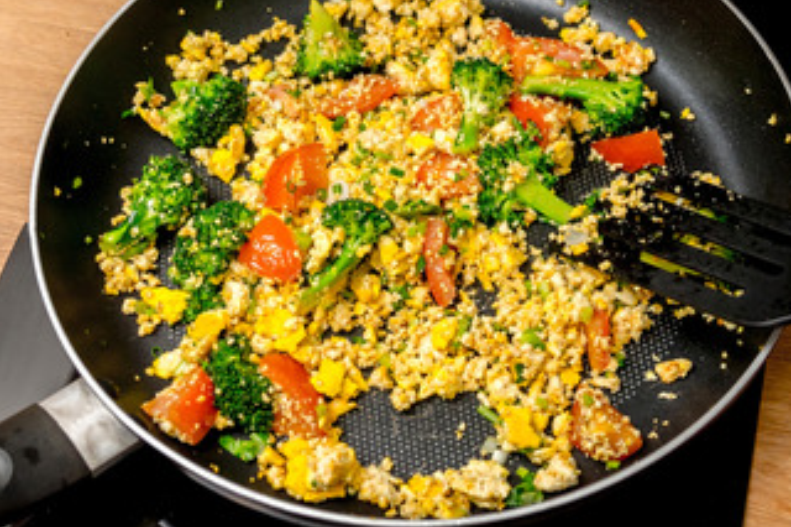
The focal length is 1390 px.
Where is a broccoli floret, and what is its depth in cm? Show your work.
Position in the image: (596, 100)
Opposite edges: (522, 82), (641, 110)
Size in the image = √((641 − 522)² + (110 − 82)²) = 122 px
True size ≈ 4.6 cm
Depth = focal length × true size ÷ size in the image = 1390 × 4.6 ÷ 122 = 52.4 cm
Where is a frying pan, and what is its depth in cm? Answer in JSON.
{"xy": [114, 147], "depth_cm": 52.9}
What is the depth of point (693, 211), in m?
0.458
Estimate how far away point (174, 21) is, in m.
0.554
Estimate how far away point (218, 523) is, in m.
0.455
